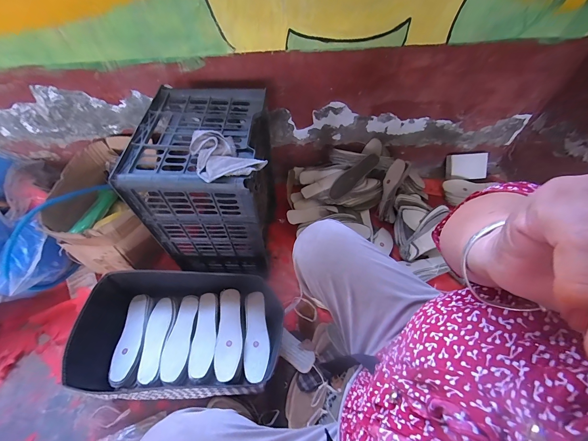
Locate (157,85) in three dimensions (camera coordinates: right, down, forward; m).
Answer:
(-0.408, -0.404, 0.814)

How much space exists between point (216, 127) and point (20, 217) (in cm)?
71.4

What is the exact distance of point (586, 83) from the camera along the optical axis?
84.2cm

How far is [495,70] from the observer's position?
82.8cm

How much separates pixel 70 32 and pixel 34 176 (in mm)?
565

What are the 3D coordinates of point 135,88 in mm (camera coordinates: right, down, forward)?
(-473, -394, 813)

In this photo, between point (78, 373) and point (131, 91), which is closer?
point (78, 373)

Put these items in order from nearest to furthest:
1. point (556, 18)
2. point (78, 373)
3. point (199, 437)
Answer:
point (199, 437) → point (78, 373) → point (556, 18)

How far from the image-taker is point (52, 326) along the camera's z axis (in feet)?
2.74

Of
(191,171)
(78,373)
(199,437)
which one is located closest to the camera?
(199,437)

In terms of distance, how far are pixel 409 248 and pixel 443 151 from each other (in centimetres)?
47.4

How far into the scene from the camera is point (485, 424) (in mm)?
176

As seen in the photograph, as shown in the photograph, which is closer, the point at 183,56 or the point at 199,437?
the point at 199,437

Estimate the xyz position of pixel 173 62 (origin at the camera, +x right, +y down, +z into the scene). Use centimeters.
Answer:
(-34.0, -44.3, 76.5)

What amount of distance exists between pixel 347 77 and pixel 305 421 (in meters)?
0.96

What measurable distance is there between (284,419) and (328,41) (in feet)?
3.24

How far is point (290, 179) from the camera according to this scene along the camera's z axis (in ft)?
3.56

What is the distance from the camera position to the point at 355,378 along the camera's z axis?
1.278 ft

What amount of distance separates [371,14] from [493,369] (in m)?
0.91

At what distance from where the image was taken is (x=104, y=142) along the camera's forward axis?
3.010 feet

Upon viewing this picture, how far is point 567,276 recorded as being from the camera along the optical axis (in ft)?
0.33

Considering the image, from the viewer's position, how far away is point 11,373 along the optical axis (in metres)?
0.77

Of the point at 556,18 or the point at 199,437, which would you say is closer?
the point at 199,437
